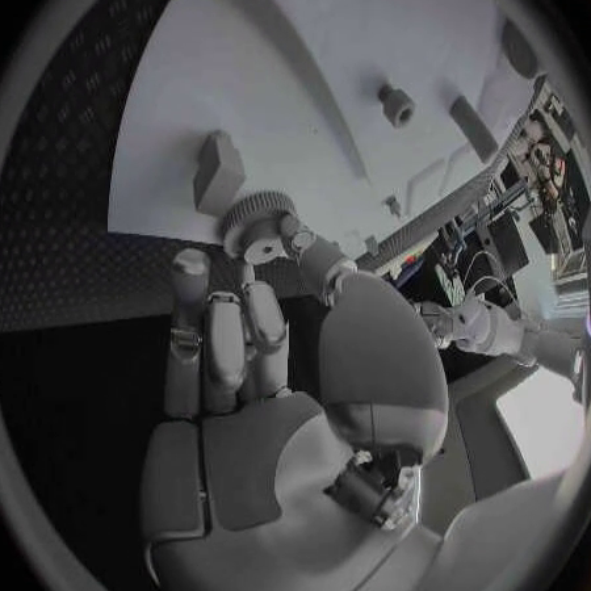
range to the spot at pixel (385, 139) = 0.10 m
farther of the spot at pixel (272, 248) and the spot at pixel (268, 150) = The spot at pixel (272, 248)
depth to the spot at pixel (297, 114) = 0.07 m
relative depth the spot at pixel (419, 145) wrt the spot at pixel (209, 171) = 0.05 m
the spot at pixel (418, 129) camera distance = 0.09 m
